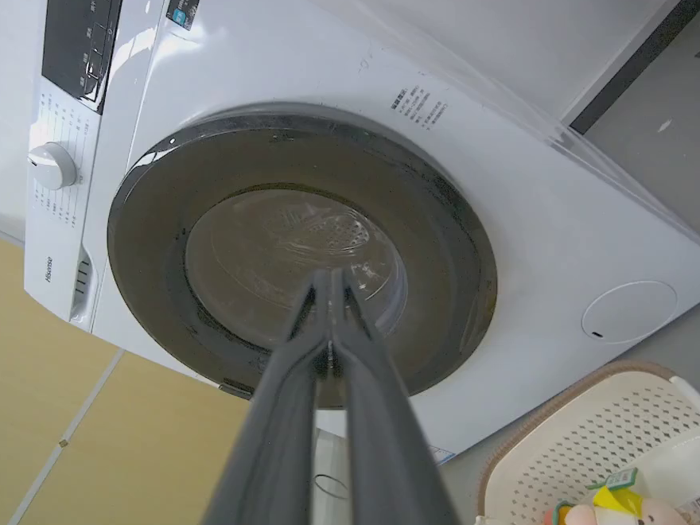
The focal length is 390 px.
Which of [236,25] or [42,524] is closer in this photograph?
[236,25]

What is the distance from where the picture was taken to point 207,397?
47.39 inches

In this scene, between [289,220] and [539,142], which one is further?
[289,220]

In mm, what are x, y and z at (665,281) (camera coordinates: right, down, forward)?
(387, 24, 494)

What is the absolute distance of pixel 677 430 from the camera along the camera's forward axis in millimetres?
473

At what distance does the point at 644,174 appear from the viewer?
2.274ft

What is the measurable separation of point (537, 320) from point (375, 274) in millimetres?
227

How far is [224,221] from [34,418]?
88.4cm

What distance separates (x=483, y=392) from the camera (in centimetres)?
65.3

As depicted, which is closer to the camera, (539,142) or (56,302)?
(539,142)

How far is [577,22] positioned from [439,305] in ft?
2.14

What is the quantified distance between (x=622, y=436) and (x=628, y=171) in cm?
47.3

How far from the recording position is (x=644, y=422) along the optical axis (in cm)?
48.3

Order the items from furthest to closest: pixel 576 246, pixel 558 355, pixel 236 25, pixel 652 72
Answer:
1. pixel 652 72
2. pixel 558 355
3. pixel 576 246
4. pixel 236 25

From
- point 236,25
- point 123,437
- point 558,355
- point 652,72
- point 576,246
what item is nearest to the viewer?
point 236,25

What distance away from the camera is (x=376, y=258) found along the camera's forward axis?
541mm

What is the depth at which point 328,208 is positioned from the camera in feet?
1.61

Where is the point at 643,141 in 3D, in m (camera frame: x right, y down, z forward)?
(0.528, -0.218, 0.721)

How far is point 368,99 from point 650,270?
396mm

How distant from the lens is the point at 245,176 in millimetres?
407

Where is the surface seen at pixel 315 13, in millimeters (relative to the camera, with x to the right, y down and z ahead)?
(-30, -215, 331)

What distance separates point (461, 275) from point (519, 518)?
335 mm

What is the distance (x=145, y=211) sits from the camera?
43.1 cm
